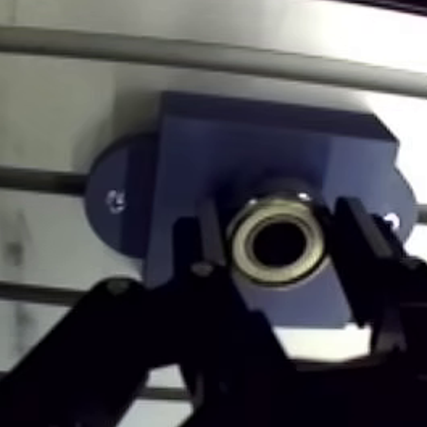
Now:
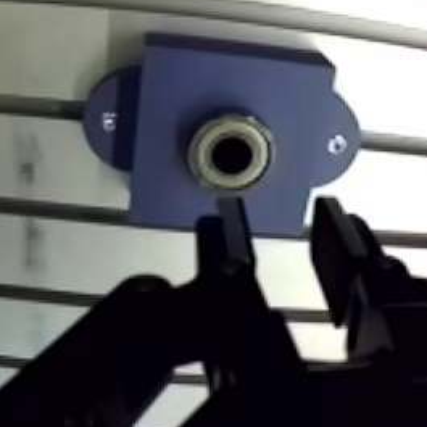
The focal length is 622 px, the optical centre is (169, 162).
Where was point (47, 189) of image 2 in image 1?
[40, 273]
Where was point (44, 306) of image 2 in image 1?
hidden
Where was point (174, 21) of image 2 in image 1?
[196, 77]
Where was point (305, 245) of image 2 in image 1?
[340, 329]
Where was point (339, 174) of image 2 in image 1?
hidden
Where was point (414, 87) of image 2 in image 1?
out of view
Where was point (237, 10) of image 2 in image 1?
[273, 62]
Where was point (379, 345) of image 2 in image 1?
on the gripper
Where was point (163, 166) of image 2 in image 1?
hidden
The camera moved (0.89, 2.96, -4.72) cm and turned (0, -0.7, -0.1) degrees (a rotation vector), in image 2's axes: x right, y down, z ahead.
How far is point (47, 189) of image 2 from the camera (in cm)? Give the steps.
In image 1: (40, 273)
Lens distortion: small
Corrected for the turn = (40, 273) rotated by (0, 0.7, 0.1) degrees = (48, 273)
Disparity in y = 273 - 189 = 84 px
Pixels from centre = 273 - 162 = 111 px
Depth = (focal length * move down - pixels from centre * move ahead) / disparity = (622 * 2.96 - 111 * (-4.72)) / 84 = (1841.12 - (-523.92)) / 84 = 2365.04 / 84 = 28.2 cm
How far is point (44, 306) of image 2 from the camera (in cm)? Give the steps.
In image 1: hidden, so can't triangulate
Depth by eye ~ 30.7 cm
